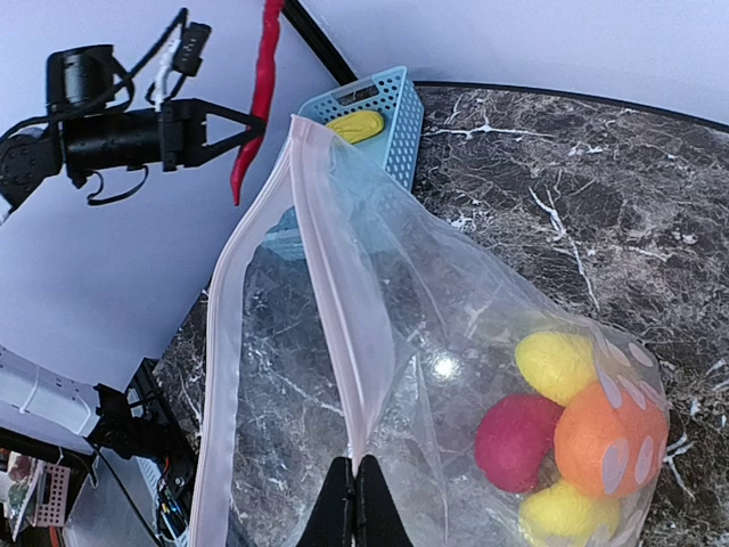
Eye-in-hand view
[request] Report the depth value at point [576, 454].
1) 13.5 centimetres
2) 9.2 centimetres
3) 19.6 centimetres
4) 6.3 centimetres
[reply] 3) 19.6 centimetres
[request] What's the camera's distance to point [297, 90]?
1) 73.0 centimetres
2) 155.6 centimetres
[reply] 1) 73.0 centimetres
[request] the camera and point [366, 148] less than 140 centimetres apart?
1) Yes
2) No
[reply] 1) Yes
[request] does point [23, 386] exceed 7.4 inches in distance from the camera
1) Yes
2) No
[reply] 1) Yes
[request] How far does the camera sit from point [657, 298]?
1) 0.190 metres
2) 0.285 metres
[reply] 2) 0.285 metres
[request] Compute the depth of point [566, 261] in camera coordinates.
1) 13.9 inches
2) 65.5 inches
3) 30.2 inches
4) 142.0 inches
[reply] 1) 13.9 inches
